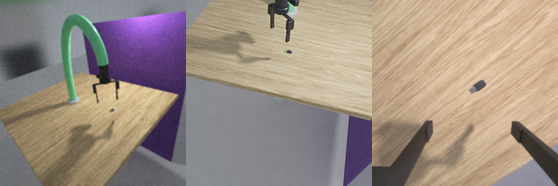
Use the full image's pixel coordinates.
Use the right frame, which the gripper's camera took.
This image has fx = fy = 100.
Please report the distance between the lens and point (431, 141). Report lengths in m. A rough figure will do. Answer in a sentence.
Point (431, 141) sits 0.24 m from the camera.
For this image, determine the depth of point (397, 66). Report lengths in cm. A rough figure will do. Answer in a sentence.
From the viewpoint of this photo, point (397, 66) is 21 cm away.
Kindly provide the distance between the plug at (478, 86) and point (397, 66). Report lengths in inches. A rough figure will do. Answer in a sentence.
The distance separating the plug at (478, 86) and point (397, 66) is roughly 7 in.
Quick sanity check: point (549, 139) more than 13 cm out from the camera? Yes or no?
yes
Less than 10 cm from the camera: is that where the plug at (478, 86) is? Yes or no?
no
